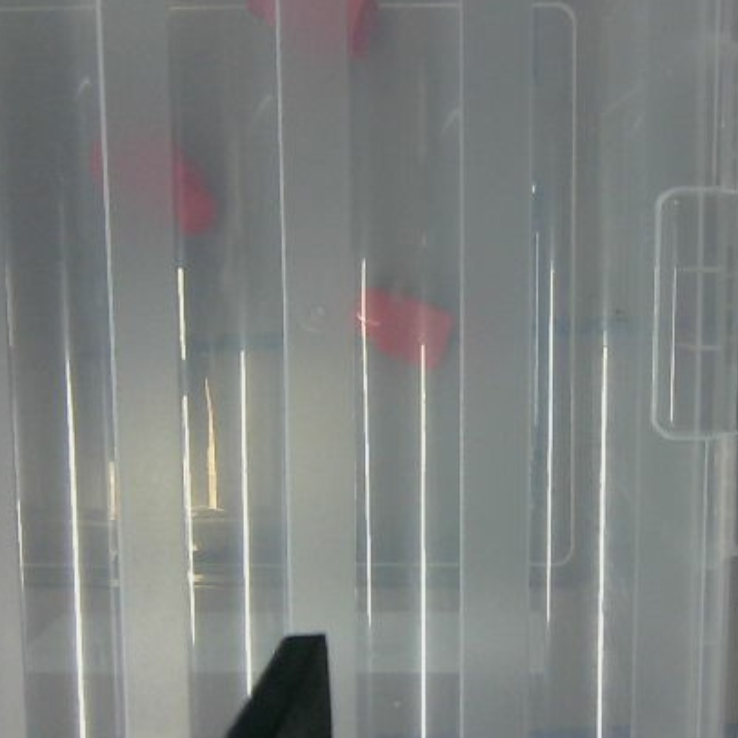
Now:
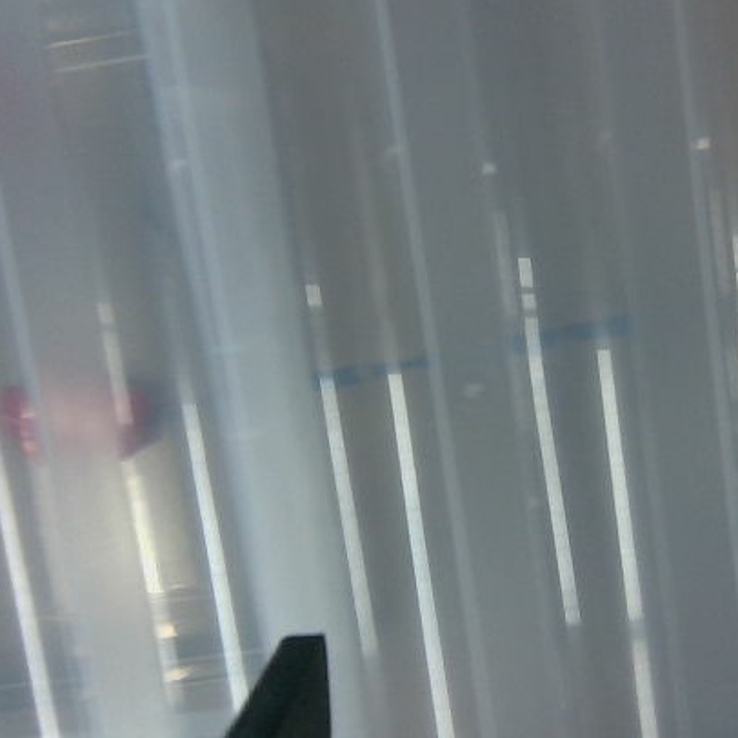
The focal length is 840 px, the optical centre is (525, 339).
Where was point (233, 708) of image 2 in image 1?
[492, 613]
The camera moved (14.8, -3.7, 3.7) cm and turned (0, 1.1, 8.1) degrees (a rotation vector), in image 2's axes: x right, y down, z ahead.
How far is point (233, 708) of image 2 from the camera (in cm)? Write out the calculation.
In image 1: (492, 613)
Lens distortion: small
With the camera's turn undone = (492, 613) rotated by (0, -1.1, -8.1) degrees = (515, 616)
Shift in x = 515 - 233 = 282 px
Pixels from centre = 515 - 525 = -10 px
Depth = (focal length × move right - pixels from centre × move ahead) / shift = (840 × 14.8 - (-10) × 3.7) / 282 = (12432 - (-37)) / 282 = 12469 / 282 = 44.2 cm
